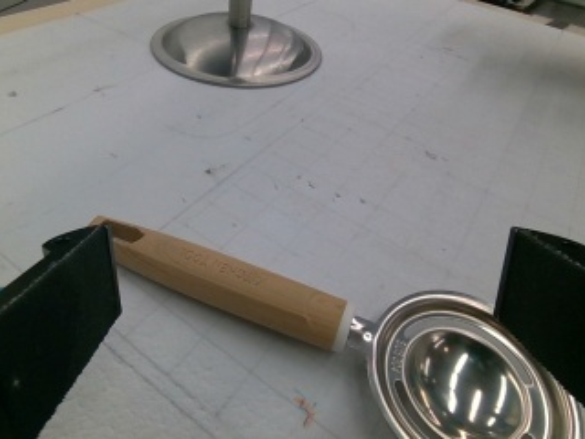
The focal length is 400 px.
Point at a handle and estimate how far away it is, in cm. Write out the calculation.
Pixel: (233, 286)
Edges: (210, 303), (228, 257)
Size in the image = sqrt((228 - 210)^2 + (303 - 257)^2) = 49 px
Real size: about 2.0 cm
Depth = focal length * real size / size in the image = 400 * 2.0 / 49 = 16.3 cm
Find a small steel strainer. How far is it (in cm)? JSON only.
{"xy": [461, 386], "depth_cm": 14.5}
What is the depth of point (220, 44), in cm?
33.2
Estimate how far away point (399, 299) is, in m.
0.179
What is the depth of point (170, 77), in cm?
30.0
